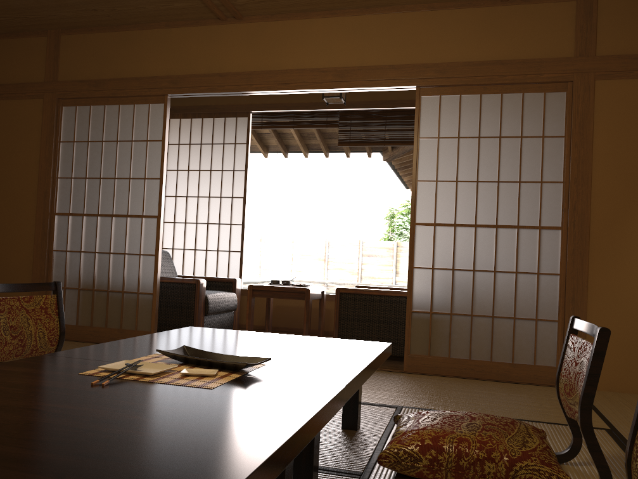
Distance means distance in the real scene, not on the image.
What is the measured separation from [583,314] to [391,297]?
4.25 feet

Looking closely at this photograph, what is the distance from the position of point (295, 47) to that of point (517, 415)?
113 inches

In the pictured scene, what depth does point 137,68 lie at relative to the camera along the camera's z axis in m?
4.41

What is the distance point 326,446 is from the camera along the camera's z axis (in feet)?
6.98

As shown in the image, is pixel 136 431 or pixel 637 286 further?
pixel 637 286

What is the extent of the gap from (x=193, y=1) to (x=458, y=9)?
1838mm

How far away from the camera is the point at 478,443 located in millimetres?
1734

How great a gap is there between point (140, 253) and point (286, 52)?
1.87 meters

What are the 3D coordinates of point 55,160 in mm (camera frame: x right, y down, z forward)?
(-2139, -637, 4579)

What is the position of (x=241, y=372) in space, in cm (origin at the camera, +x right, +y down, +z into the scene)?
(-23, 39, 165)

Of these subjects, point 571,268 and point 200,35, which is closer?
point 571,268

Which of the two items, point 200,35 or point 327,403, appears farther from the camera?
point 200,35

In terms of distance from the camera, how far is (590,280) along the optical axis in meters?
3.50

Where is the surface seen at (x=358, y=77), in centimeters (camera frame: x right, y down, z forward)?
(27, -113, 394)

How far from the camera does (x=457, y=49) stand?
3.79 metres

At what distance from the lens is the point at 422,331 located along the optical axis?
6.40 metres

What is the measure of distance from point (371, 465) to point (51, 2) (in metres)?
3.96

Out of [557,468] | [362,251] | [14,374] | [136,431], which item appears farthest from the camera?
[362,251]

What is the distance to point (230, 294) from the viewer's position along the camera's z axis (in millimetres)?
5120

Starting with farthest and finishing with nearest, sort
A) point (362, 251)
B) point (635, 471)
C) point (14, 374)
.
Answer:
point (362, 251) > point (14, 374) > point (635, 471)

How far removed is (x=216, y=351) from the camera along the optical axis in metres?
2.02

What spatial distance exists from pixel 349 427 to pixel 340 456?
1.11 ft

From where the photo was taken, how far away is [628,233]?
3.46m
